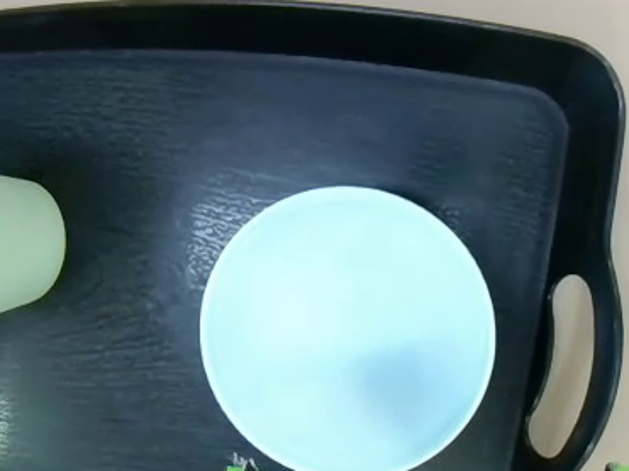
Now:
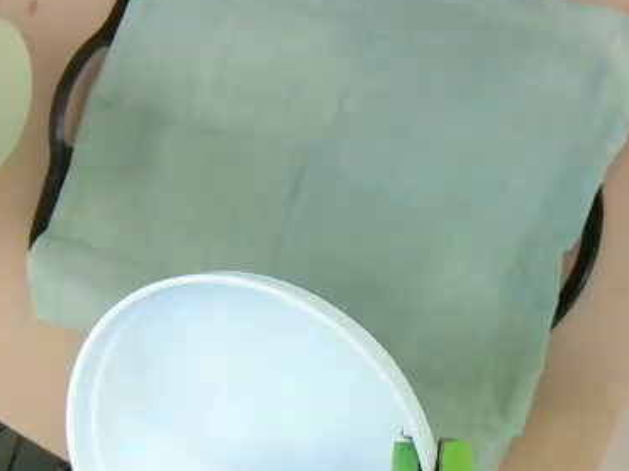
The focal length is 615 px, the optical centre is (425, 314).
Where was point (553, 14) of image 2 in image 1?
out of view
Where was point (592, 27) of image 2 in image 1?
out of view
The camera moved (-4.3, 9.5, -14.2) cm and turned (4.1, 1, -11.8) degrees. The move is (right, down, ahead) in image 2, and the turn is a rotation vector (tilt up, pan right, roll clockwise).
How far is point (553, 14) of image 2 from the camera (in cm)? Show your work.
Match in image 1: out of view, so can't triangulate
Depth by eye ≈ 41.5 cm
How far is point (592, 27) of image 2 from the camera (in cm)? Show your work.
Match in image 1: out of view, so can't triangulate
Depth by eye ≈ 41.5 cm
